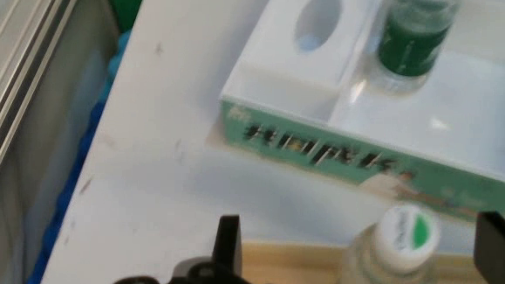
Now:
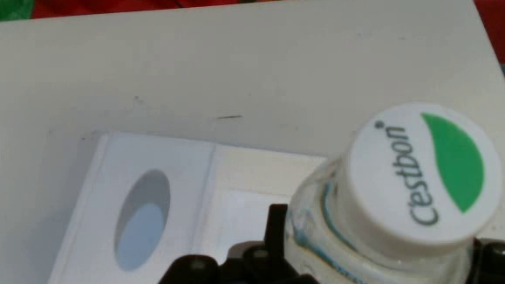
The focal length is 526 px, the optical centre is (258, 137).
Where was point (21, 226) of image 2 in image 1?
[207, 35]
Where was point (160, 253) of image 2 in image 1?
[330, 44]
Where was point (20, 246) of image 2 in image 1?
[205, 48]
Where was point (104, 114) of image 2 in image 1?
out of view
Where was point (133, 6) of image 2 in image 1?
out of view
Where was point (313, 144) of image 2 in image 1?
hidden
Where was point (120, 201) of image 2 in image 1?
[302, 6]
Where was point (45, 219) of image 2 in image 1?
[226, 33]
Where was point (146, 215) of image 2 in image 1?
[307, 41]
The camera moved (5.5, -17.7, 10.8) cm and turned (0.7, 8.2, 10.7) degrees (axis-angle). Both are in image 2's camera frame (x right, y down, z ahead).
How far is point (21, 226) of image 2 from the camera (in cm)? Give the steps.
Match in image 1: (207, 35)
Lens distortion: small
With the camera's turn undone = (207, 35) rotated by (-0.7, -8.2, -10.7) degrees = (112, 58)
Shift in y = 58 - 226 = -168 px
Pixels from centre = 58 - 137 = -79 px
Depth = (focal length * move down - pixels from centre * move ahead) / shift = (526 * (-17.7) - (-79) * 10.8) / (-168) = (-9310.2 - (-853.2)) / (-168) = -8457 / (-168) = 50.3 cm
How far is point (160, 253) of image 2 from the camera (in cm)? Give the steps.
Match in image 1: (330, 44)
Lens distortion: small
With the camera's turn undone = (330, 44) rotated by (-0.7, -8.2, -10.7) degrees = (237, 47)
Shift in y = 47 - 253 = -206 px
Pixels from centre = 47 - 137 = -90 px
Depth = (focal length * move down - pixels from centre * move ahead) / shift = (526 * (-17.7) - (-90) * 10.8) / (-206) = (-9310.2 - (-972)) / (-206) = -8338.2 / (-206) = 40.5 cm
